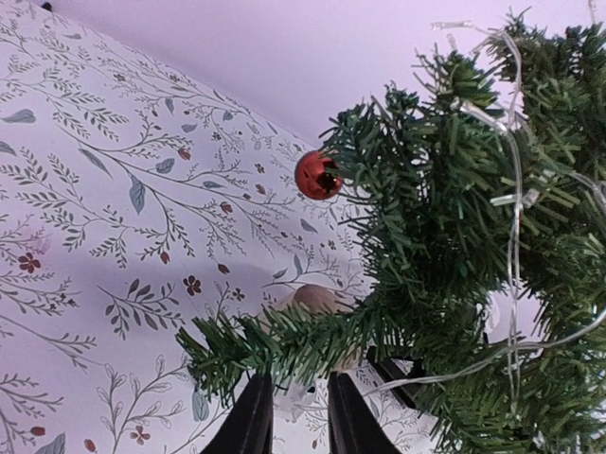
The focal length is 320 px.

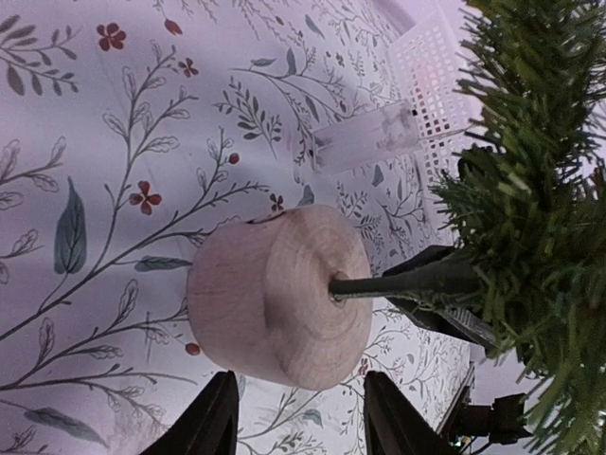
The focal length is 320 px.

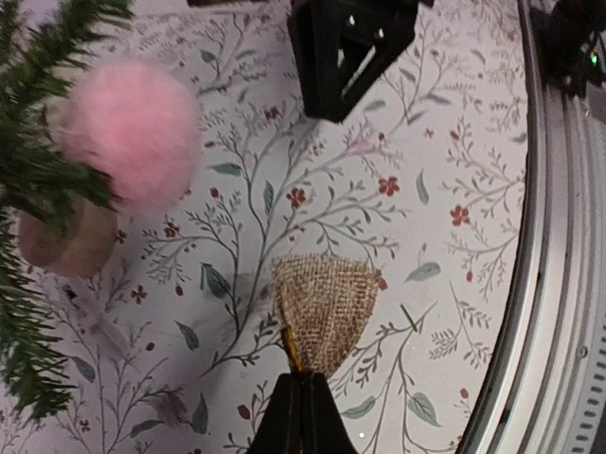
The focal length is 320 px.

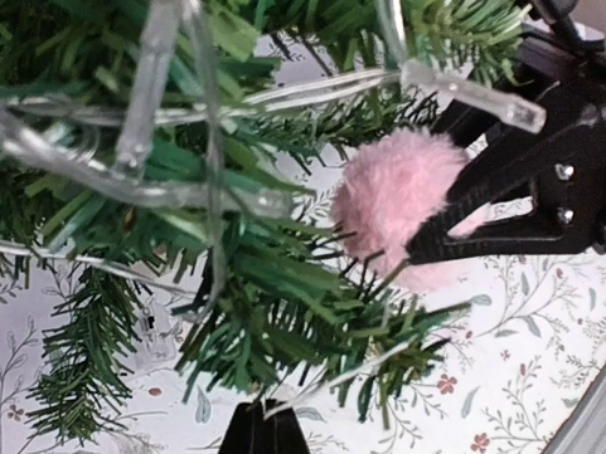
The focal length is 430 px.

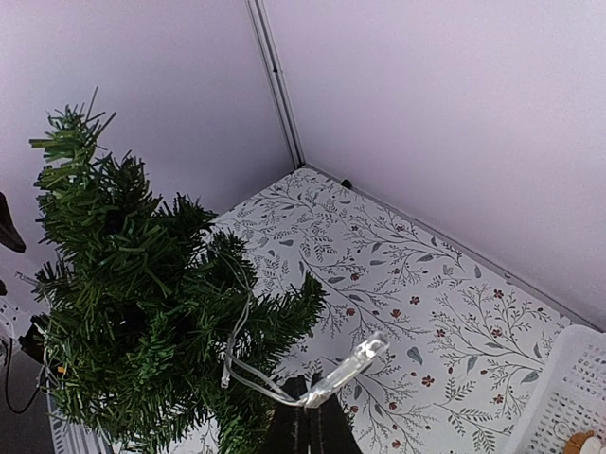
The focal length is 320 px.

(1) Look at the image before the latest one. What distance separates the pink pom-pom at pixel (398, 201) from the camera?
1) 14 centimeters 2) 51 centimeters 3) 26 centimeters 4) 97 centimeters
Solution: 1)
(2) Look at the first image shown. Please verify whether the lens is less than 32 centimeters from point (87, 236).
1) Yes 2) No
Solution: 1)
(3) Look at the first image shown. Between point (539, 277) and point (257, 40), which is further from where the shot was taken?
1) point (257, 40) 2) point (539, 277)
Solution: 1)
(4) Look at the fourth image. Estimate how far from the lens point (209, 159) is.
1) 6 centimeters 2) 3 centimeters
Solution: 1)
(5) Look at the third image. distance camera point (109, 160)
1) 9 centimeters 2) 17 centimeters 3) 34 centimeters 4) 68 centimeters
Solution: 1)
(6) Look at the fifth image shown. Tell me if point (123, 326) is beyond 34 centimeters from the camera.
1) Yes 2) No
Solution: 2)
